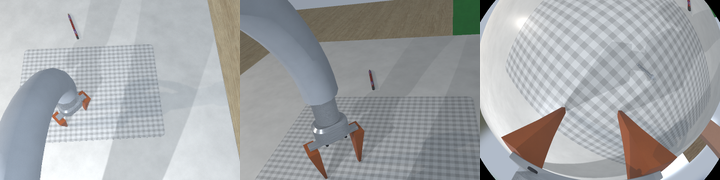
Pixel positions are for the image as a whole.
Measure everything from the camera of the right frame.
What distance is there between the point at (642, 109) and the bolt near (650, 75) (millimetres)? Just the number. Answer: 45
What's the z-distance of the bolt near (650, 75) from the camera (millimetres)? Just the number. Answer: 86
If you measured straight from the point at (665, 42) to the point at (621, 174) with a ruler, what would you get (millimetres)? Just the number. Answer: 346
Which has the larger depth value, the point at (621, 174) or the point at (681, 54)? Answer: point at (621, 174)
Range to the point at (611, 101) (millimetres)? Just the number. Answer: 99
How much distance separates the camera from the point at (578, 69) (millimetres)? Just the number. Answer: 89
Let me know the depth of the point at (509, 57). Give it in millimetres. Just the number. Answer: 81
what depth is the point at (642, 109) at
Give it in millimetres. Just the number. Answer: 102
